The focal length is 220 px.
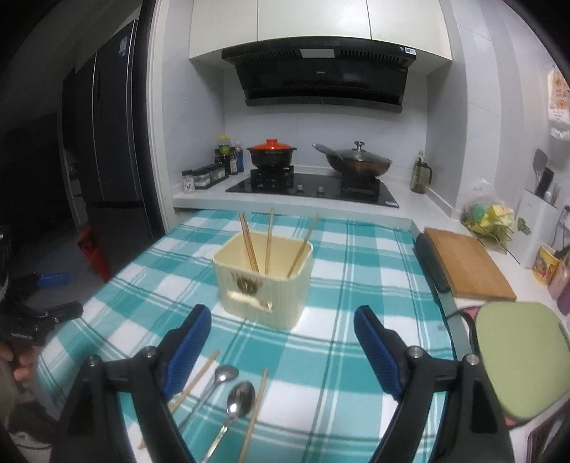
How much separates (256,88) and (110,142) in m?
0.85

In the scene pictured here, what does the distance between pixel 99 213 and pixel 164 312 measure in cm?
127.3

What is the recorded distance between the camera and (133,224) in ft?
3.31

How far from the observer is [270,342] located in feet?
1.19

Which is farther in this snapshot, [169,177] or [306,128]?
[306,128]

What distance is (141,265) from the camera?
0.56 m

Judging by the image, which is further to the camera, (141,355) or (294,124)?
(294,124)

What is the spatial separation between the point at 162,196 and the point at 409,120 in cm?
136.4

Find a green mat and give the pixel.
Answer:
(520, 359)

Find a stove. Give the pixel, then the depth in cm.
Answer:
(310, 185), 100.7 cm

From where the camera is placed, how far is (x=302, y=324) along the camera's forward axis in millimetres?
397

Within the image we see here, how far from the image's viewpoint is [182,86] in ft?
2.55

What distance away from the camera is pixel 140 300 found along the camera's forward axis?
43.7 cm

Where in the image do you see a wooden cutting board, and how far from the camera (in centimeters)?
[466,263], 40.1 centimeters

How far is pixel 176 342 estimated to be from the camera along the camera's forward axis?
78mm

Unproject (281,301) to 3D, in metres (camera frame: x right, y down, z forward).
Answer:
(0.000, 0.088, 0.346)

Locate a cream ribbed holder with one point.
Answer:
(263, 281)

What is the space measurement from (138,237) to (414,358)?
4.297 feet

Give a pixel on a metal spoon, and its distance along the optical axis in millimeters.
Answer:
(238, 398), 249 millimeters

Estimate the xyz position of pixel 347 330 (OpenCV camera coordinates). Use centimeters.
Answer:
(12.4, 15.7, 37.8)

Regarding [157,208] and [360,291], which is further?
[157,208]

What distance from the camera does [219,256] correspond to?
39.6 centimetres
